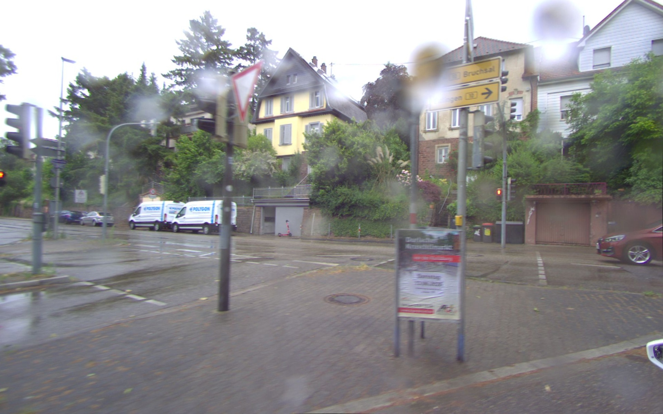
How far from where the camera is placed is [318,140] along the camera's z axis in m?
25.7

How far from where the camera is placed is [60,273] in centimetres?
706

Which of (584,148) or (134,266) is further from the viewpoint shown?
(584,148)

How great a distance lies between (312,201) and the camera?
25357mm

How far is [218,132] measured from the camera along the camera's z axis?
4.75m

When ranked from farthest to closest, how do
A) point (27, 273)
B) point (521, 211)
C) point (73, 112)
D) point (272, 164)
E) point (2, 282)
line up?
point (73, 112) → point (272, 164) → point (521, 211) → point (27, 273) → point (2, 282)

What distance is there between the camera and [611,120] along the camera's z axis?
17.9m

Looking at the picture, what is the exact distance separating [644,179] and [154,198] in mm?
38007

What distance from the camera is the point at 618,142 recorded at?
20146 mm

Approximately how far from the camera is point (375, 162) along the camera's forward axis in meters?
25.6

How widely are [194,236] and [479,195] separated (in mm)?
20209

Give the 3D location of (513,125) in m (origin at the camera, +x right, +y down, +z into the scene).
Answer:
(3.48, -1.57, 6.61)

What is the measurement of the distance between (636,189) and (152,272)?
36.3 metres

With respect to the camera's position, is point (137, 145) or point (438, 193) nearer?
point (438, 193)

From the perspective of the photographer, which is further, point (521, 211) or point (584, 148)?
point (584, 148)

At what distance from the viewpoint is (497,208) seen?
19389 mm

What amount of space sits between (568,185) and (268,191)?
2214cm

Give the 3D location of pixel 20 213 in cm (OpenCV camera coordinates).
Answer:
(-4924, 60, 5340)

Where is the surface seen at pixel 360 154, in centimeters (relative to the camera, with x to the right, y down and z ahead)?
(211, -422, 2688)

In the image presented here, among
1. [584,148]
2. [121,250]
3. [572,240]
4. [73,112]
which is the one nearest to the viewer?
[121,250]

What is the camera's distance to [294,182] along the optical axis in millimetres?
32600

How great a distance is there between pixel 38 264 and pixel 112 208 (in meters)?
37.4

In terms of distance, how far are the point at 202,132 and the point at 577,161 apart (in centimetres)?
3007
